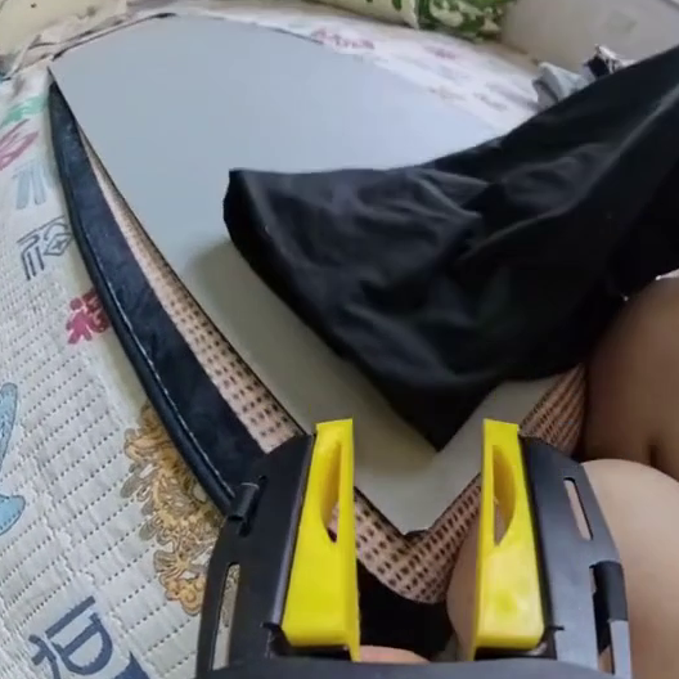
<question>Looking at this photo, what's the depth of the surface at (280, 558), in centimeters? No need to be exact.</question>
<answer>7 cm</answer>
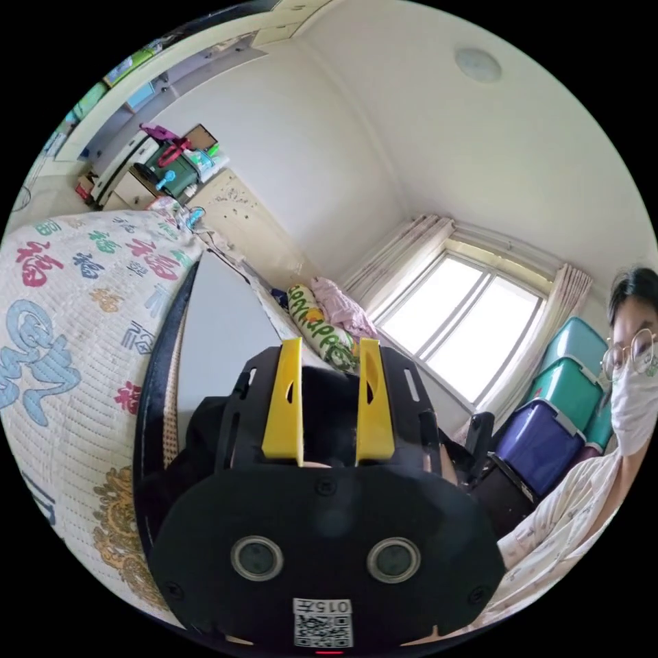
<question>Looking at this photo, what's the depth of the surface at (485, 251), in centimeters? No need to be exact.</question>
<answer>199 cm</answer>
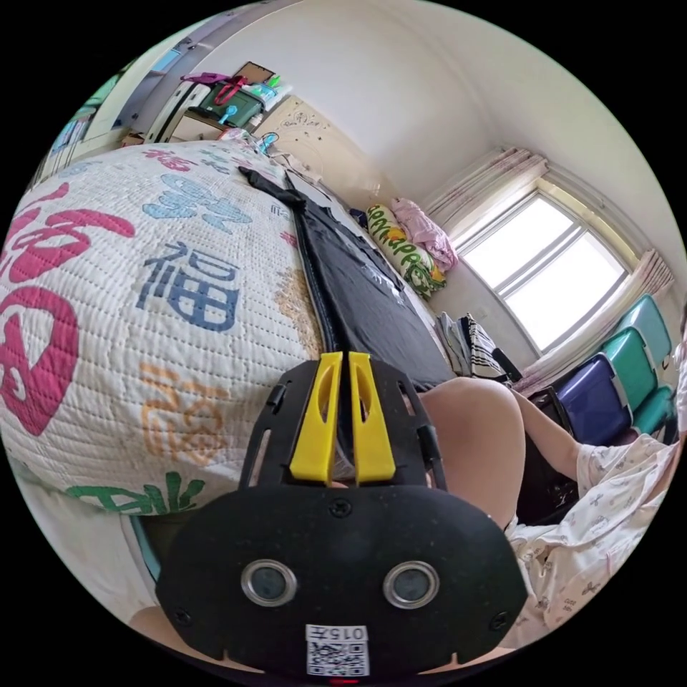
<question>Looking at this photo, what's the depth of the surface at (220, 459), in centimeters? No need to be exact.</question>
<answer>13 cm</answer>
